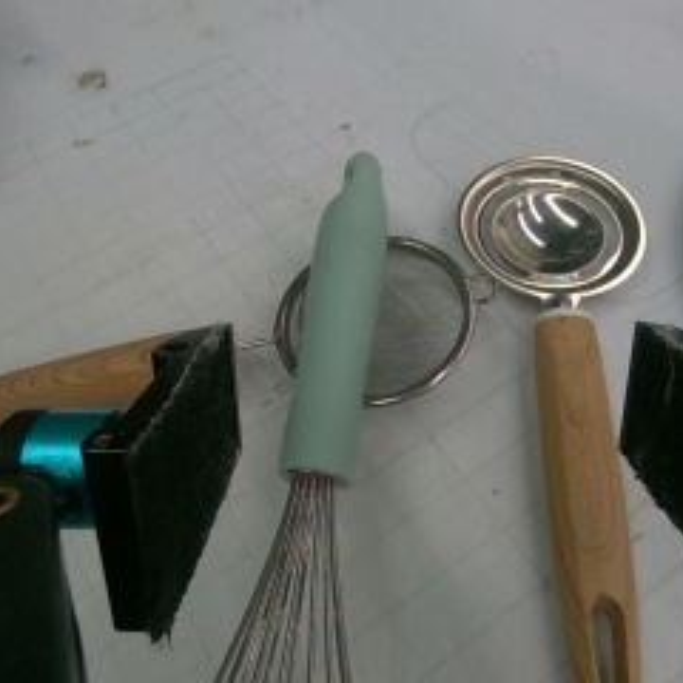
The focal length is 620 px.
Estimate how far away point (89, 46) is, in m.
0.367
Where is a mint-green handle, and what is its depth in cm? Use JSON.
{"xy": [351, 234], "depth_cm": 20.1}
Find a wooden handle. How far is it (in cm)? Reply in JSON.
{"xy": [587, 507], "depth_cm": 17.5}
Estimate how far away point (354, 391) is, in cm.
17.8
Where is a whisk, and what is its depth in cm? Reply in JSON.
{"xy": [288, 641], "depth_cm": 17.8}
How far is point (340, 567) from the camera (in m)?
0.189
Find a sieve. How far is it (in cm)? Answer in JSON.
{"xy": [550, 214], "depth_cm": 24.5}
